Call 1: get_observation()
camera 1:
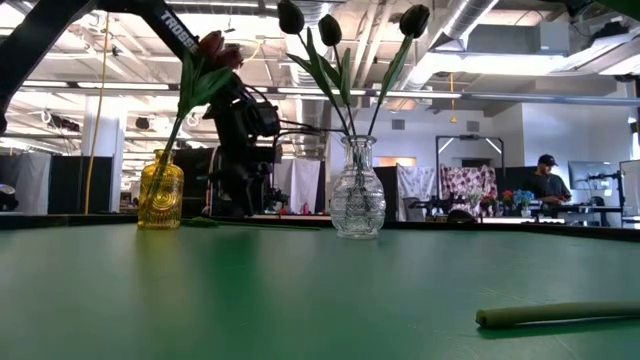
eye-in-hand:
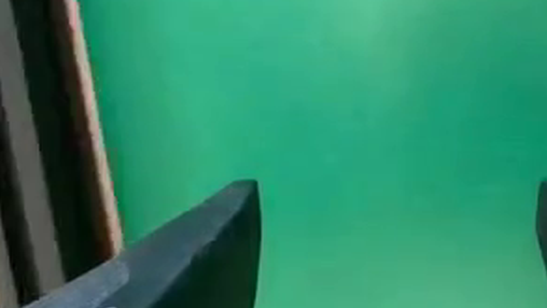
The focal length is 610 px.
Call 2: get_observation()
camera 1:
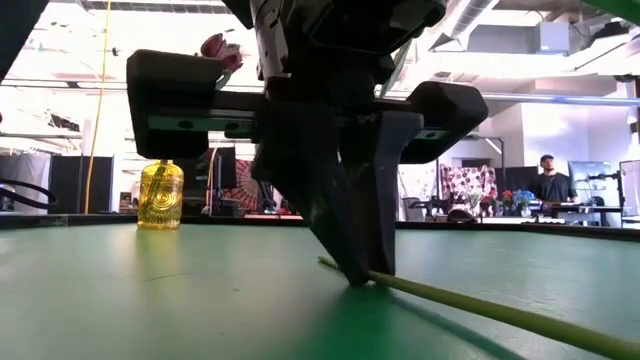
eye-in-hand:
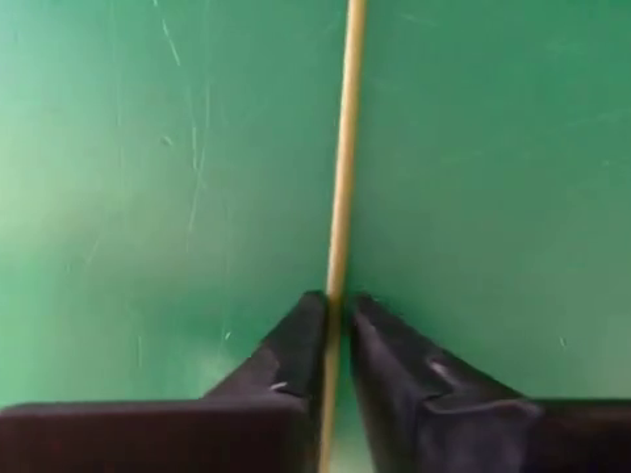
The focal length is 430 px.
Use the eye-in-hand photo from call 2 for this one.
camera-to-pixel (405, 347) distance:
7.4 centimeters
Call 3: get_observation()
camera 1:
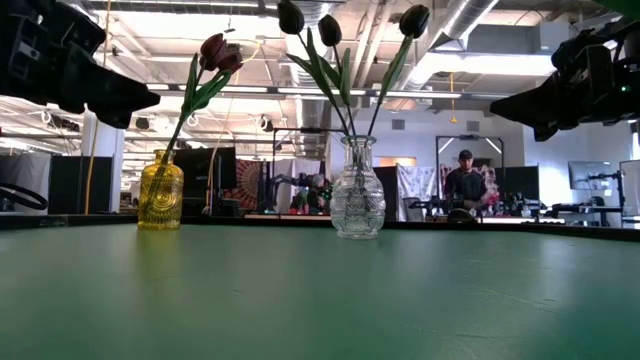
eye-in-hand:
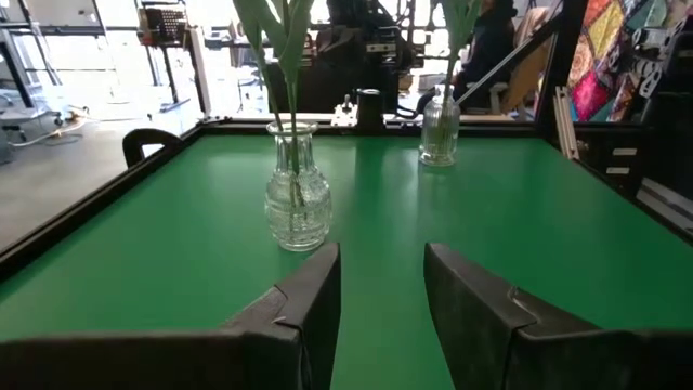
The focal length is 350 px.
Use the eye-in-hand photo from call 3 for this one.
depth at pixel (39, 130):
329.2 centimeters
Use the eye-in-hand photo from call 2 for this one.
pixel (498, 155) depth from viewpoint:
10.5 centimeters
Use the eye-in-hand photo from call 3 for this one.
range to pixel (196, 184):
52.9 centimeters
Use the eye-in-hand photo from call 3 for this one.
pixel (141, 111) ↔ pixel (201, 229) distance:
429.3 centimeters
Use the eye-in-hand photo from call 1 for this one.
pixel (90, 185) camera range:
14.9 centimeters
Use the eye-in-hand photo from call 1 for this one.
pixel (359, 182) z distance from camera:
13.6 centimeters
